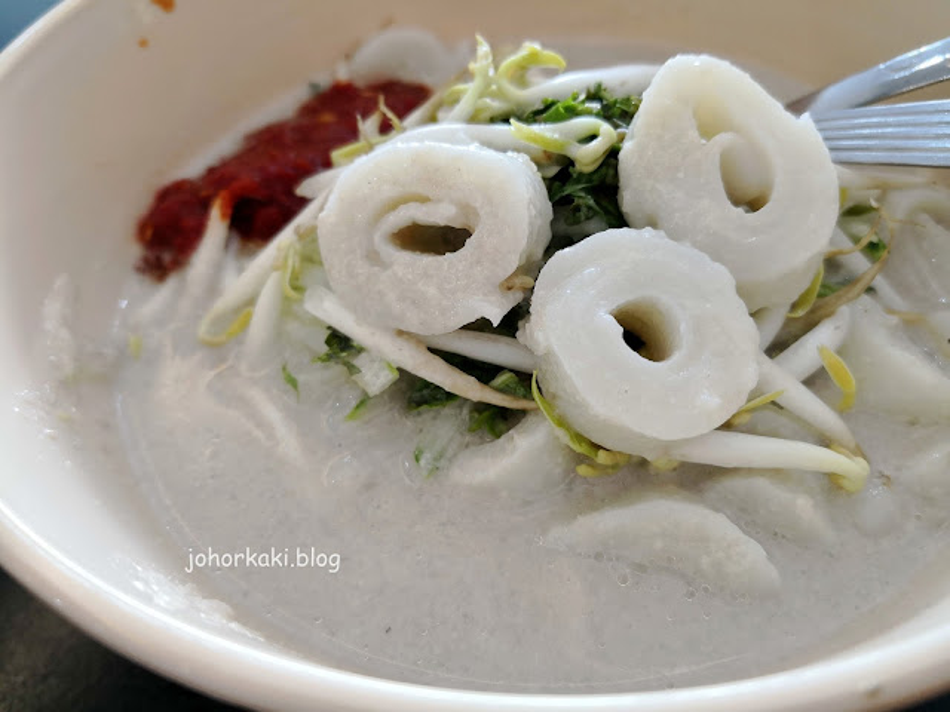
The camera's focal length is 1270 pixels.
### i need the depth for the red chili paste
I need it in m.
approx. 0.210 m

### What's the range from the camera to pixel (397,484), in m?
approx. 0.175 m

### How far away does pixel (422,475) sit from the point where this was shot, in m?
approx. 0.175 m

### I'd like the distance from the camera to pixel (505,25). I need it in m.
approx. 0.244 m

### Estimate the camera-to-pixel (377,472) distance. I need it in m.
approx. 0.176 m

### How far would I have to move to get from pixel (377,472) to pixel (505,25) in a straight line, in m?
approx. 0.107 m

